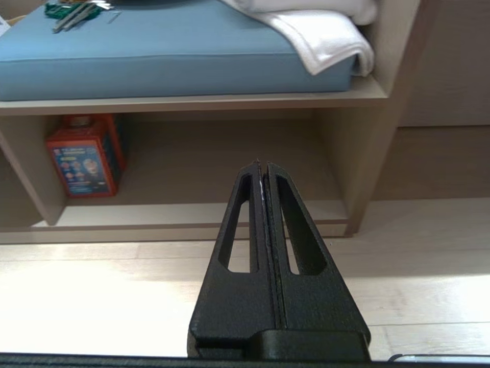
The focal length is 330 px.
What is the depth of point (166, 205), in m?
0.923
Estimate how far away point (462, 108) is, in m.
1.243
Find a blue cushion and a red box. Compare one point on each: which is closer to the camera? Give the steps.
Blue cushion: pixel (181, 47), depth ≈ 61.4 cm
Red box: pixel (81, 144), depth ≈ 83.5 cm
Depths: 61.4 < 83.5
Closer to the camera: blue cushion
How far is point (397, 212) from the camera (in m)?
0.991
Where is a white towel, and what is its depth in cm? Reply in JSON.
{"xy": [324, 36], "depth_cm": 60.5}
